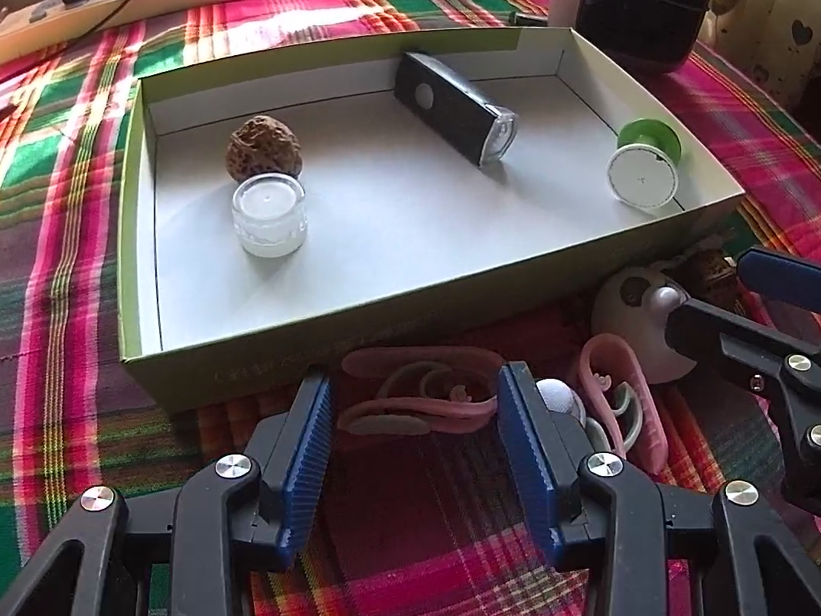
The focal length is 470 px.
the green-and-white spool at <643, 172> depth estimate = 18.9 cm.
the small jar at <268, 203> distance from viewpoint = 15.9 cm.
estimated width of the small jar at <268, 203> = 2.5 cm.
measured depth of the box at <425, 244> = 17.8 cm.
